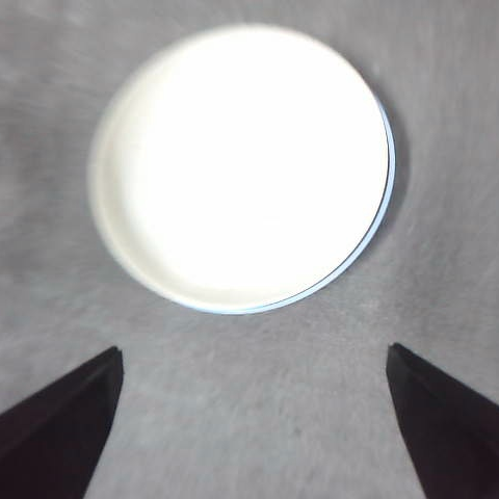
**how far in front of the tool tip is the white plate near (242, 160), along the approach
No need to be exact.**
25 centimetres.

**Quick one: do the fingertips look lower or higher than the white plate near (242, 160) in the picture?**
Lower.

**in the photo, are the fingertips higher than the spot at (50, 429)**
Yes.

